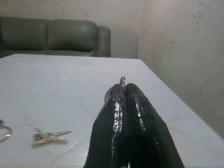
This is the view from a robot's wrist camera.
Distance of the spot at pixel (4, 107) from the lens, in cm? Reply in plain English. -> The camera is separated from the spot at pixel (4, 107) by 31.7 cm.
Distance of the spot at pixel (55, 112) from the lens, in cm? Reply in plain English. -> The camera is separated from the spot at pixel (55, 112) by 31.4 cm.
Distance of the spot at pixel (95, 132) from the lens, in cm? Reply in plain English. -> The camera is separated from the spot at pixel (95, 132) by 6.1 cm.
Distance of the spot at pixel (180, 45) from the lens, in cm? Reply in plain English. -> The camera is separated from the spot at pixel (180, 45) by 81.2 cm.
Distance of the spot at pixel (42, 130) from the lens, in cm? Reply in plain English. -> The camera is separated from the spot at pixel (42, 130) by 25.5 cm.
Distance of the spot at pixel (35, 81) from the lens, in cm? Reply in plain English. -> The camera is separated from the spot at pixel (35, 81) by 46.5 cm.
